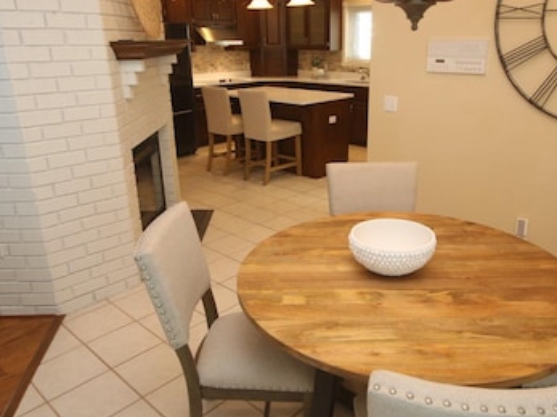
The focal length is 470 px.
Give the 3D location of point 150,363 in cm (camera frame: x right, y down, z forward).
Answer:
(-61, 74, 230)

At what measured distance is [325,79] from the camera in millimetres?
6974

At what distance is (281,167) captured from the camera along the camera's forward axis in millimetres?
5026

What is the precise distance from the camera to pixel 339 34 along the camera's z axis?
672cm

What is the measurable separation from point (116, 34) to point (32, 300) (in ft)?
5.08

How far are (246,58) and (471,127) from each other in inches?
216

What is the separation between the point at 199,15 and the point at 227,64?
1.12 m

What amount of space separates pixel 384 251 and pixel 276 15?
21.3 ft

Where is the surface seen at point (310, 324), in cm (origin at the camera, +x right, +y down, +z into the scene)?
(9, 32, 128)

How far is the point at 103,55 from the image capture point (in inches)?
97.9

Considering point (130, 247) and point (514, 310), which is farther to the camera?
point (130, 247)

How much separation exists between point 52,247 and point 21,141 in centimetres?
58

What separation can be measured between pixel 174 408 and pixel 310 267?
36.8 inches

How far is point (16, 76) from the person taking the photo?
7.46 feet

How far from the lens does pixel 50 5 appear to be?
2.29 meters

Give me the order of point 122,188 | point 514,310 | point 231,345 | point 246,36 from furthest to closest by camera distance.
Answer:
point 246,36
point 122,188
point 231,345
point 514,310

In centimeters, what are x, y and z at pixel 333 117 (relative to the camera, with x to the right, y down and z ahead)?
(62, -101, 510)

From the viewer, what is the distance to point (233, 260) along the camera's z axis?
10.9 feet

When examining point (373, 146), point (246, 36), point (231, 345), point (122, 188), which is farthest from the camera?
point (246, 36)

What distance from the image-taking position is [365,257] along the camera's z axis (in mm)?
1480

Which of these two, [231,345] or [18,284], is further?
[18,284]

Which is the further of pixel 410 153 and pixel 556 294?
pixel 410 153

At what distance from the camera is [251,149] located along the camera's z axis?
17.9 ft
